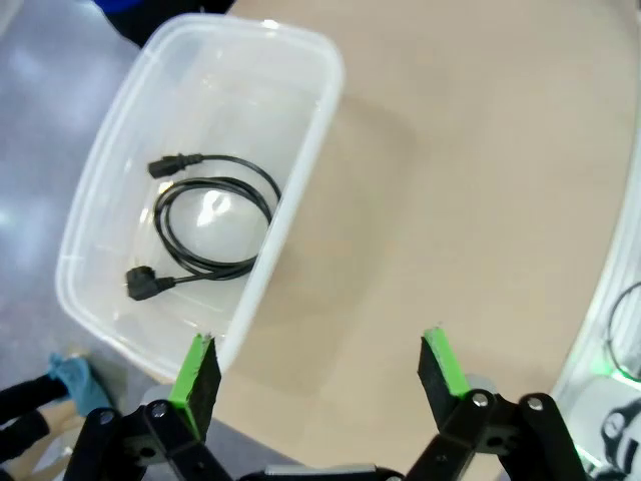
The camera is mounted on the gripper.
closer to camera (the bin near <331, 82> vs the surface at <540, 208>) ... bin near <331, 82>
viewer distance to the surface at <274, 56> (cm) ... 32.5
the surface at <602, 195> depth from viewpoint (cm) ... 36.1
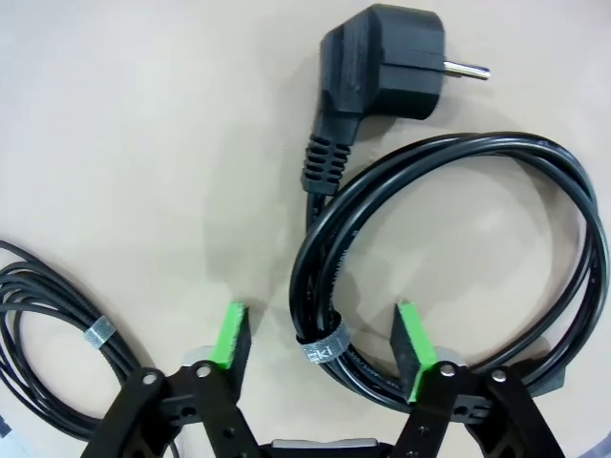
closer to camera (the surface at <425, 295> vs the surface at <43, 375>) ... surface at <425, 295>
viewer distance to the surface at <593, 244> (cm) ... 11.9
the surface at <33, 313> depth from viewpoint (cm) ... 16.7
